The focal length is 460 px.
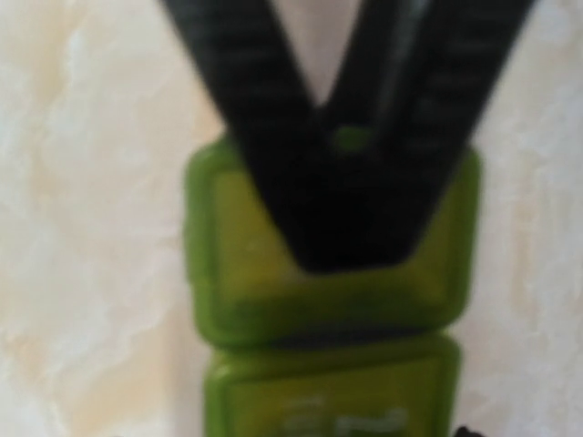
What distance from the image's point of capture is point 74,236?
132 mm

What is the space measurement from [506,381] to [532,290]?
43 mm

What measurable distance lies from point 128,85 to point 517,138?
6.29 inches

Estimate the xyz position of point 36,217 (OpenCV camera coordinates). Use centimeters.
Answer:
(-7.4, -0.1, 12.8)

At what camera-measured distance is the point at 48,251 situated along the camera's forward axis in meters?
0.130

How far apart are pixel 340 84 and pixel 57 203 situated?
0.317 ft

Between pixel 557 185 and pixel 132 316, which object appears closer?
pixel 132 316

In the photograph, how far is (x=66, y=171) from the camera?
0.430 ft

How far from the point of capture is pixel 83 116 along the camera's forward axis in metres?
0.132

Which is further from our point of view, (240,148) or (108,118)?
(108,118)

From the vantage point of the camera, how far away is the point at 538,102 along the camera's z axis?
0.195m

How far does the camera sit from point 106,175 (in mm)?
135

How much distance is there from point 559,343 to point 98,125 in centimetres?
22.4

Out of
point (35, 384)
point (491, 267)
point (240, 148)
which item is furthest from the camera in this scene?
point (491, 267)

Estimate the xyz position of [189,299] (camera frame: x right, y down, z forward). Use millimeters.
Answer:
(-31, 26, 146)

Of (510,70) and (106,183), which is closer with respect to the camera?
(106,183)

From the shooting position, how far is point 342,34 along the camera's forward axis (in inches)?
6.29

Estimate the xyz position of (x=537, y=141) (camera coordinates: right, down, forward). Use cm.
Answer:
(11.4, -3.5, 19.5)

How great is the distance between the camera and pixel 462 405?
0.185 meters

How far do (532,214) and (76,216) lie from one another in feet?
0.606

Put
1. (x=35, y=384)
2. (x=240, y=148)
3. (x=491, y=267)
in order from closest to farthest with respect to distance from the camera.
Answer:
(x=240, y=148) → (x=35, y=384) → (x=491, y=267)

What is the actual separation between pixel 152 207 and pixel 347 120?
8.3cm

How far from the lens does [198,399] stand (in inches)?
5.77
